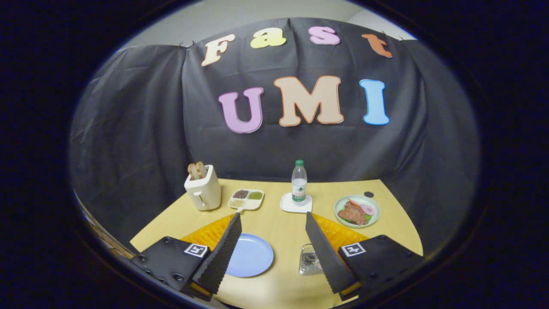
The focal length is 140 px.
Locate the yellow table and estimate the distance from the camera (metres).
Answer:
(283, 231), 0.444 metres

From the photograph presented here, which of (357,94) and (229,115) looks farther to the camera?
(229,115)

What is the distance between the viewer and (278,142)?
761 millimetres

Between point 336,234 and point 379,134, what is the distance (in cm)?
76.5

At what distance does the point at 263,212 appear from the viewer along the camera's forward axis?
0.56m

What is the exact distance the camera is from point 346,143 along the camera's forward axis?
2.249 feet

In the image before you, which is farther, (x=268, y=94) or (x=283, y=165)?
(x=283, y=165)

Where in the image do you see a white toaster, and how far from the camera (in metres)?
(202,188), 0.517 metres

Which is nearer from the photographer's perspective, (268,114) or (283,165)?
(268,114)

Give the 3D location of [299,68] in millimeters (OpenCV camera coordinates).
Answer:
(115, -552, 584)

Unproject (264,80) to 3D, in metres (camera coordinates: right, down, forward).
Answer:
(-0.069, -0.490, 0.642)

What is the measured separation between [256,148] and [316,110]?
0.41 metres

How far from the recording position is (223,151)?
0.85 m

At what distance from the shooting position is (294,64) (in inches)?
22.80

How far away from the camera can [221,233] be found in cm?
9.5

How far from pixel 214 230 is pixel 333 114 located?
0.72 m

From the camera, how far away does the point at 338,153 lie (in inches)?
28.26

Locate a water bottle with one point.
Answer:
(299,182)

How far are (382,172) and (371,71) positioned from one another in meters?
0.70

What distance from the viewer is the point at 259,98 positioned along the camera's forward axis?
682 mm

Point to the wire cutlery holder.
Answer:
(309, 260)

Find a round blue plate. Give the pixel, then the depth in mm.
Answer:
(251, 255), 335 mm
